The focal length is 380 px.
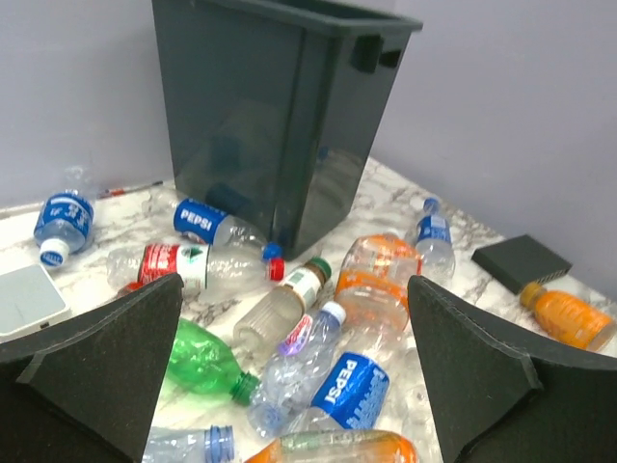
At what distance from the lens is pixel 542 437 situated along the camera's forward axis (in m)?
0.066

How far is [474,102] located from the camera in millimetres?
779

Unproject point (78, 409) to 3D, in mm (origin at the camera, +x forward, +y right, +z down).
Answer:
(83, -52, 38)

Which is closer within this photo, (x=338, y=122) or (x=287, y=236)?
(x=338, y=122)

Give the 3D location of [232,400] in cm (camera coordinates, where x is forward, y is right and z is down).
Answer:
(39.8, -8.4, 17.4)

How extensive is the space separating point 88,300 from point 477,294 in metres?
0.568

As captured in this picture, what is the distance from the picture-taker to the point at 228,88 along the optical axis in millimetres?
475

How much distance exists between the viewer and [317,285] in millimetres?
502

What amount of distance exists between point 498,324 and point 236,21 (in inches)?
17.35

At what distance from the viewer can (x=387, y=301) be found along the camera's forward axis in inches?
18.29

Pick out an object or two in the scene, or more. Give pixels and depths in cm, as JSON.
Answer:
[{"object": "bin", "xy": [241, 116], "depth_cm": 48.6}]

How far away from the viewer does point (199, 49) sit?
1.554 ft

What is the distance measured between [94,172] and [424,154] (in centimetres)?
69.9

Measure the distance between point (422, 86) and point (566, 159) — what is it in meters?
0.343

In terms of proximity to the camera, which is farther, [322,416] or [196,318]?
[196,318]

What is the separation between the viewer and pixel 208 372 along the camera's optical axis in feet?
1.235

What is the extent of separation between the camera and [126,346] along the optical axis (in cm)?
10.4

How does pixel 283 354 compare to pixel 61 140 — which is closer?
pixel 283 354
